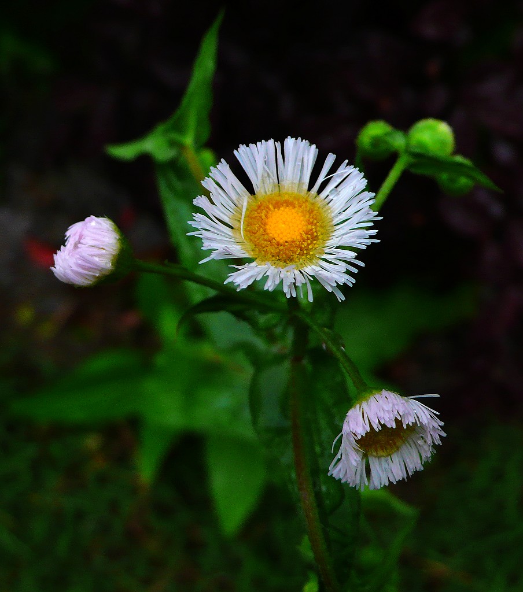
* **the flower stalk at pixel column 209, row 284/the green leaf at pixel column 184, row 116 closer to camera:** flower stalk
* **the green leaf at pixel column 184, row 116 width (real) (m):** 0.005
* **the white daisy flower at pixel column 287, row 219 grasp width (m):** 0.020
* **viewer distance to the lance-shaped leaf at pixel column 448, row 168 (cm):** 10.8
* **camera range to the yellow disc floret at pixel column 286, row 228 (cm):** 10.7
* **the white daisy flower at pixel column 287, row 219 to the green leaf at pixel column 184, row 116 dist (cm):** 2.6
